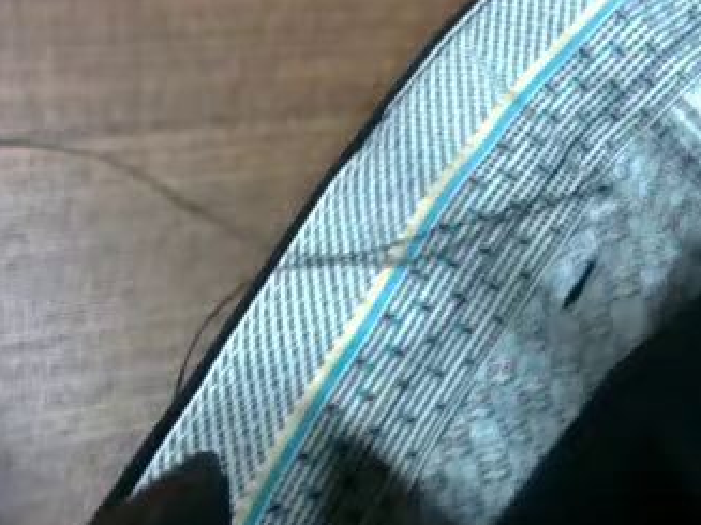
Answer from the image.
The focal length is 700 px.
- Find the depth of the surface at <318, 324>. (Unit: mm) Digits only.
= 126
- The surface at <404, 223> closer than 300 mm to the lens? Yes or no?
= Yes.
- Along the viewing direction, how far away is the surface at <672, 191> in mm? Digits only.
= 136
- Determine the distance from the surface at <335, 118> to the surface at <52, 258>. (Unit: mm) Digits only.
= 59
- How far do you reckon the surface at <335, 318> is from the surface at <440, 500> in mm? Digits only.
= 39
